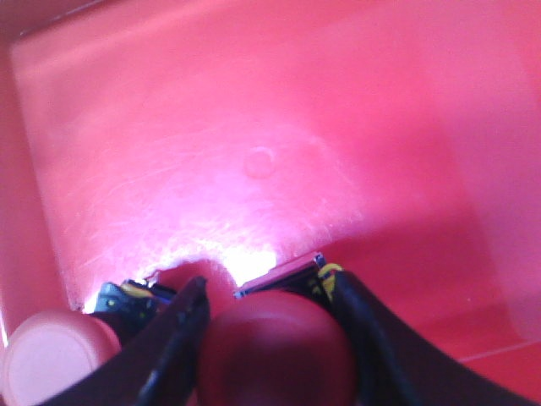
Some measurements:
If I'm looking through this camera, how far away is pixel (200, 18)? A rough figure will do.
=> 21 centimeters
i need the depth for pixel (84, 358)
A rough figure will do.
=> 13 centimeters
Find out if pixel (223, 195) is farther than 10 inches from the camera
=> no
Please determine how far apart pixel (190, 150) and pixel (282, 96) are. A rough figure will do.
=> 5 centimeters
